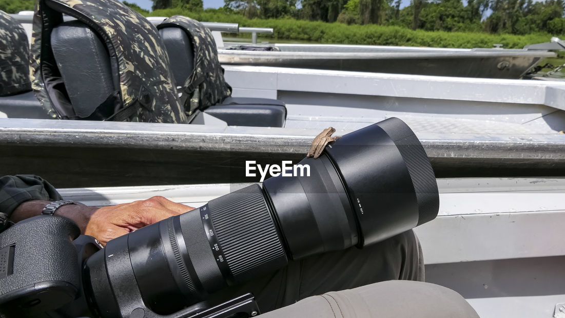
the camera telephoto lens at (274, 223) depth ... 52.6 cm.
the spot at (96, 269) depth estimate ... 50.0 cm.
lens-to-spot at (382, 169) distance ... 52.5 cm.
the spot at (229, 251) z distance from camera ... 51.7 cm.
the spot at (96, 269) / the camera telephoto lens at (274, 223) distance ... 16.2 cm.
the spot at (160, 311) z-depth ... 50.9 cm.
